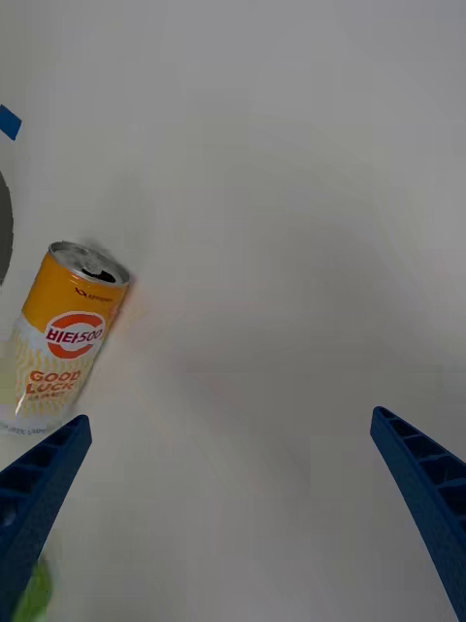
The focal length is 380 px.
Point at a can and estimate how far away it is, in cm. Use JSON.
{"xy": [73, 301], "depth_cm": 22.2}
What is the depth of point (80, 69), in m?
0.283
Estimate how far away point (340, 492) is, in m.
0.195
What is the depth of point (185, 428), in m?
0.240
